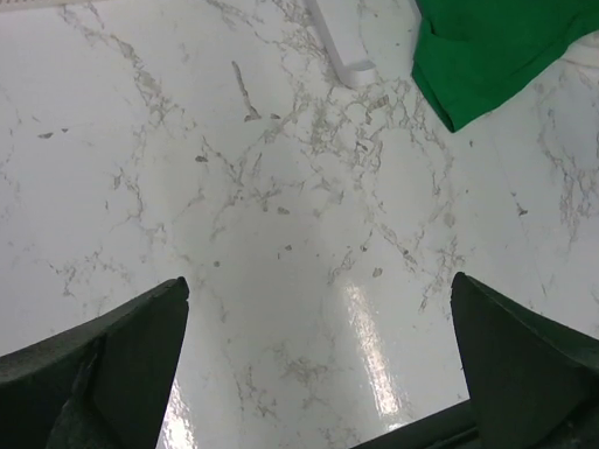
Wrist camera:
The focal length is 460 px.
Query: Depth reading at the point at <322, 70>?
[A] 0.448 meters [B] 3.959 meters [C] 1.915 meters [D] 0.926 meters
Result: [A]
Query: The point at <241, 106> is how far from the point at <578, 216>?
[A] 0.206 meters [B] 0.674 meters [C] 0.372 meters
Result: [C]
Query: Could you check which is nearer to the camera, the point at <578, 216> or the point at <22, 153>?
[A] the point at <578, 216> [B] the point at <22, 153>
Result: [B]
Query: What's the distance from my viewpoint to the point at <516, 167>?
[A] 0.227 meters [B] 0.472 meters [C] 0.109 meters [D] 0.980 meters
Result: [B]
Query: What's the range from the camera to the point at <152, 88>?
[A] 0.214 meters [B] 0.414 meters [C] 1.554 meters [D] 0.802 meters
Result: [B]
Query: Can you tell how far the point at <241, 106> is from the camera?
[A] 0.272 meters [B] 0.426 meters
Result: [B]
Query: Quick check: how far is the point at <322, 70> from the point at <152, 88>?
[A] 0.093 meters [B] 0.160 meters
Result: [B]
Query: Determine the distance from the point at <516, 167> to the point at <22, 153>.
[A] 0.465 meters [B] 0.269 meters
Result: [A]
